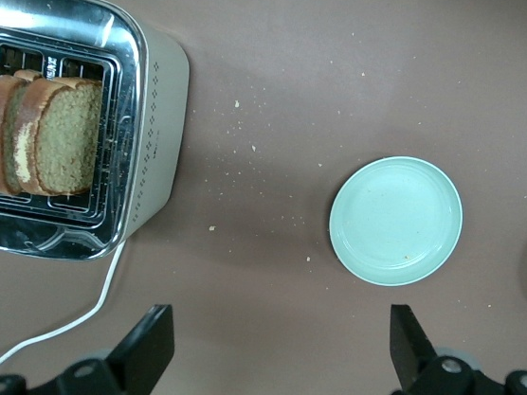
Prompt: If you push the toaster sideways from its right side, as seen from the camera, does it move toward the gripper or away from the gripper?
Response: away from the gripper

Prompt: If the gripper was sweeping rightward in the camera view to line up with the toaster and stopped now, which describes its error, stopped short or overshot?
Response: overshot

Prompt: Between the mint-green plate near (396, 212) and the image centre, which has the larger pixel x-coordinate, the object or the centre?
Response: the object

